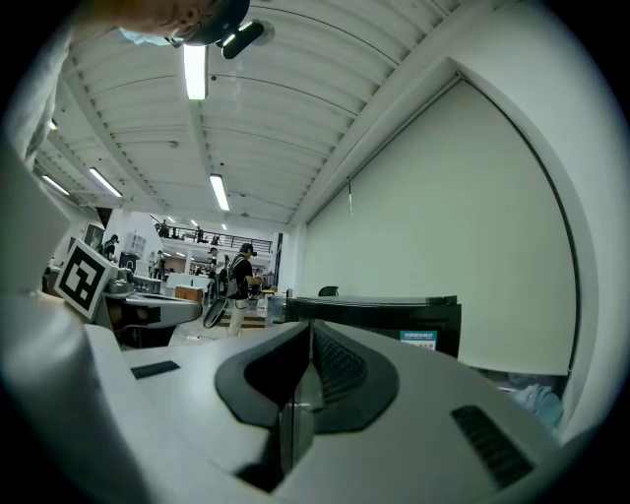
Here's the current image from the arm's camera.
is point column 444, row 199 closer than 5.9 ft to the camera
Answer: yes
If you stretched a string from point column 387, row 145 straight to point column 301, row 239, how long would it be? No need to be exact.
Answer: around 8 ft
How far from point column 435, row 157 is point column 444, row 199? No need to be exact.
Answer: around 1 ft
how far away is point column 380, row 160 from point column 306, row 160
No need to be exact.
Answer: around 4 ft
